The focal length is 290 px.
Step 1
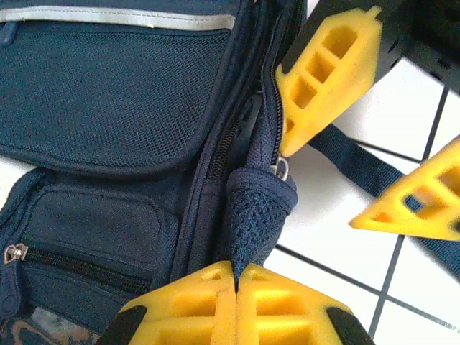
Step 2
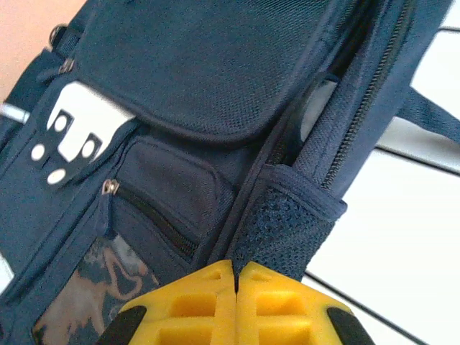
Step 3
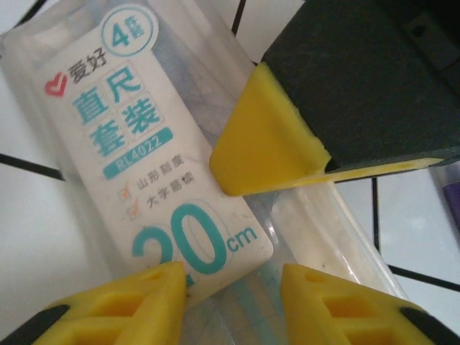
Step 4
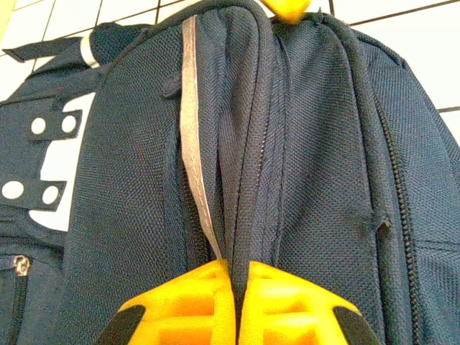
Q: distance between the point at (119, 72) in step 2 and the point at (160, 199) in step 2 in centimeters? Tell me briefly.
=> About 12.4 centimetres, straight-line.
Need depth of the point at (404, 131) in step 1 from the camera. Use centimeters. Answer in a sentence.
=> Its depth is about 21.9 centimetres.
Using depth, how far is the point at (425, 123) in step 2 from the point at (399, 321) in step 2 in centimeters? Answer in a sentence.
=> My estimate is 11.5 centimetres.
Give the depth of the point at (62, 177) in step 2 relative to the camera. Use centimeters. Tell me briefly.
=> Approximately 23.8 centimetres.
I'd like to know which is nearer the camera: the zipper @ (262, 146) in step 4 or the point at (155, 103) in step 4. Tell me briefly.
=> Going with the zipper @ (262, 146) in step 4.
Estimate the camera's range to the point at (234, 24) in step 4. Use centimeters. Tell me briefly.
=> Somewhere near 12.3 centimetres.
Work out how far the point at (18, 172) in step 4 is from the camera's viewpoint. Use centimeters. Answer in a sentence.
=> It's roughly 23.9 centimetres from the lens.
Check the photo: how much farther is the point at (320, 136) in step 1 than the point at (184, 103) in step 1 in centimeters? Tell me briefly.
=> 6.3 centimetres more distance.
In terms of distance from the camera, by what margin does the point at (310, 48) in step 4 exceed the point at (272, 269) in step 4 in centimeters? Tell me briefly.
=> 4.3 centimetres farther.
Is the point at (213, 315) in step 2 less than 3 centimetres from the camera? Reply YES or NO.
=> NO.
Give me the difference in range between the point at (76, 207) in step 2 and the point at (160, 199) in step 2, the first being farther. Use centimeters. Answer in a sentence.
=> I'd say 3.8 centimetres.
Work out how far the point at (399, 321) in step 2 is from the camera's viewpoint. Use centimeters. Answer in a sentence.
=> The point at (399, 321) in step 2 sits about 16.2 centimetres away.
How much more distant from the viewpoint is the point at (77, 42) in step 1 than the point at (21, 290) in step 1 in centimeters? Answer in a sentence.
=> It's 4.5 centimetres deeper.
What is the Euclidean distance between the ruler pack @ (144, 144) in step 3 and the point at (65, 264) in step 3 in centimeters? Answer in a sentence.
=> That's roughly 5.3 centimetres.
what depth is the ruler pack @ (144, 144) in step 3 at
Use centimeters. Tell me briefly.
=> About 10.0 centimetres.
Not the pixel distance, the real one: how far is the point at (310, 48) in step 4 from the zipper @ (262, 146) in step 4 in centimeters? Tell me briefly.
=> 6.0 centimetres or so.
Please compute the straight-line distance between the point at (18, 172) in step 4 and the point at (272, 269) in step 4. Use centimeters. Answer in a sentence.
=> I get 24.8 centimetres.
